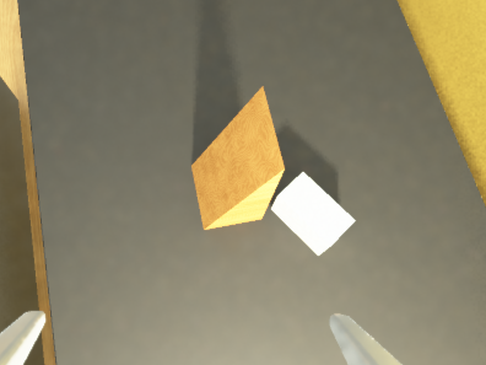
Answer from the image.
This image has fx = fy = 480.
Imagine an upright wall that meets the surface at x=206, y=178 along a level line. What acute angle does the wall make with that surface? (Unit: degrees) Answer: 22
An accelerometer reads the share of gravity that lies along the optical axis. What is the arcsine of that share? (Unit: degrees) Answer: 71
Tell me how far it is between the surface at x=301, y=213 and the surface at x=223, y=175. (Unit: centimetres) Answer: 9.2
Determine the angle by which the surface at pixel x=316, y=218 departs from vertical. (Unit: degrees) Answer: 90
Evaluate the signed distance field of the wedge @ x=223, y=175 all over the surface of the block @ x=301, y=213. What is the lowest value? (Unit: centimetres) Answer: 1.4
